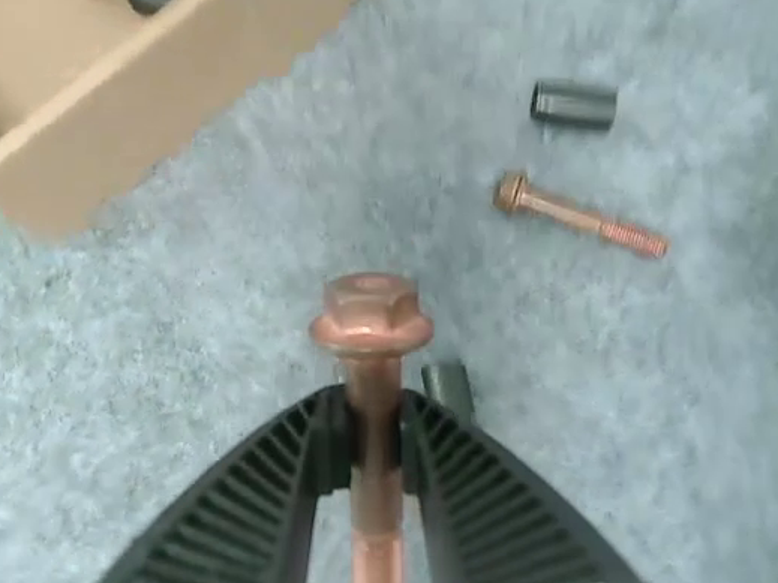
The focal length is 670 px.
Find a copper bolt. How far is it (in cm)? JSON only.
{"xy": [516, 195], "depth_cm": 28.3}
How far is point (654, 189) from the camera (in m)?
0.30
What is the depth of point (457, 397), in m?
0.27
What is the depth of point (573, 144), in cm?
30.2
